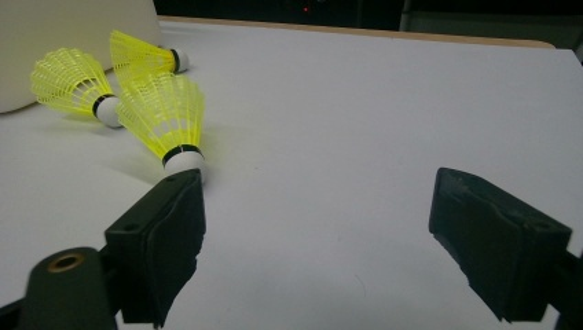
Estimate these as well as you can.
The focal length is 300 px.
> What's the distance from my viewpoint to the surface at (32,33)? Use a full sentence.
Relative to the camera, the surface at (32,33) sits at a depth of 29.9 cm.
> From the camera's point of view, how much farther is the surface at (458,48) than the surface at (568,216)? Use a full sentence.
With the surface at (568,216) set to zero depth, the surface at (458,48) sits at 20.3 cm.
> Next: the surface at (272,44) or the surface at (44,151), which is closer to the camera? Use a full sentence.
Looking at the surface at (272,44) and the surface at (44,151), what sits nearer the lens is the surface at (44,151).
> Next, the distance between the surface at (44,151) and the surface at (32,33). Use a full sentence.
The distance from the surface at (44,151) to the surface at (32,33) is 13.8 cm.
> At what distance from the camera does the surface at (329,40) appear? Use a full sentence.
From the lens, the surface at (329,40) is about 42.4 cm away.
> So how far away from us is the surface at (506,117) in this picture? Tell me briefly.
The depth of the surface at (506,117) is 24.9 cm.
